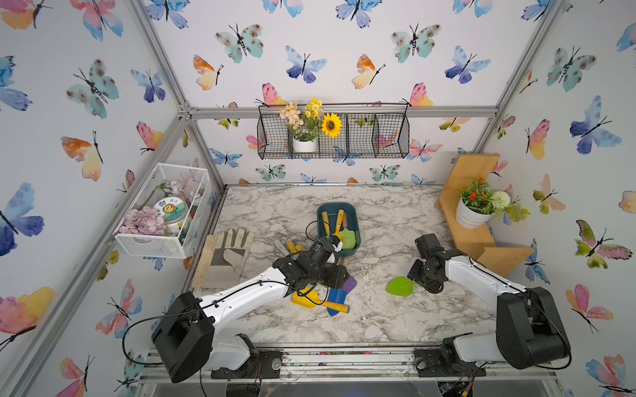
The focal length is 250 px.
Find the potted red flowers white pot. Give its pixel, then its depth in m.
(478, 201), 0.883 m
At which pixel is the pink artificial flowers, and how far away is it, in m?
(154, 225), 0.612 m
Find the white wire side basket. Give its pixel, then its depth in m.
(166, 215), 0.652 m
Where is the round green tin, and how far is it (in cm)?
(172, 209), 66.8 cm
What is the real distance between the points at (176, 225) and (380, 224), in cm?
76.1
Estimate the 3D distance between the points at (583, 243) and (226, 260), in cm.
109.5
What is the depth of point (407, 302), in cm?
87.5
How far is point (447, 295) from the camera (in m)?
0.89
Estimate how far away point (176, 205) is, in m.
0.68
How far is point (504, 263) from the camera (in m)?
0.81
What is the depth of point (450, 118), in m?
1.00
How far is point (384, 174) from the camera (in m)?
1.24
